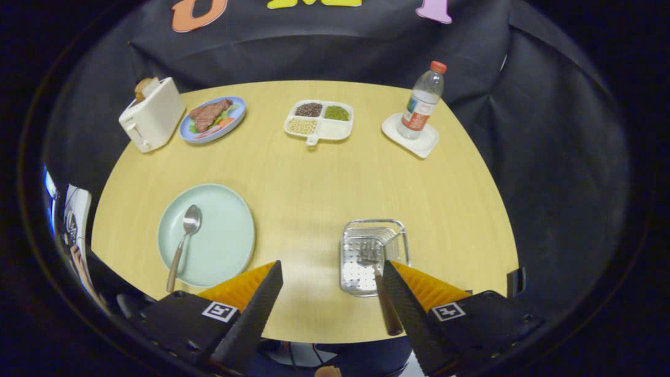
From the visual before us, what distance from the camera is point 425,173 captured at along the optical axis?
1.302 ft

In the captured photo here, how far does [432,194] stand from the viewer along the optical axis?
0.368 meters

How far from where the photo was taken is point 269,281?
0.111 metres

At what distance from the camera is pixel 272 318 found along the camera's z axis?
0.224m

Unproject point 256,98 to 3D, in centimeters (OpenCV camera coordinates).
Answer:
(-25.5, -32.8, 53.6)

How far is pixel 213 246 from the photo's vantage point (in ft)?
0.902

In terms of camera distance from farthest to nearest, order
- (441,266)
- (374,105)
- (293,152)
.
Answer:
1. (374,105)
2. (293,152)
3. (441,266)

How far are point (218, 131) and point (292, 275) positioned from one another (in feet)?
1.304

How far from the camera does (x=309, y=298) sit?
25.1 centimetres

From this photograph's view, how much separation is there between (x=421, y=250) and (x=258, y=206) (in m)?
0.299

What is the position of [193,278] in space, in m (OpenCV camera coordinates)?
(-0.239, 0.178, 0.231)

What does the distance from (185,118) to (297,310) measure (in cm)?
60.9

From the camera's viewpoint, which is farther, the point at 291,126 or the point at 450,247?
the point at 291,126

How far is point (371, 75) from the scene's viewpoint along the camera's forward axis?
662 millimetres

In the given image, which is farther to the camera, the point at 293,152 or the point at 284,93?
the point at 284,93

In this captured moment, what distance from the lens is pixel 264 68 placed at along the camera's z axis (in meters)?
0.608

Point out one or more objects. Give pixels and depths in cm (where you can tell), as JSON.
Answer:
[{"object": "wire cutlery holder", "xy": [347, 248]}, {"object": "water bottle", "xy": [423, 100]}, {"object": "white toaster", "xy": [152, 114]}, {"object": "fork", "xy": [383, 302]}, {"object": "pale green plate", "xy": [223, 234], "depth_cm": 28.8}, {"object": "metal spoon", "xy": [192, 219], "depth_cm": 28.9}]

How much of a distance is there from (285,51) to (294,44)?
0.047m
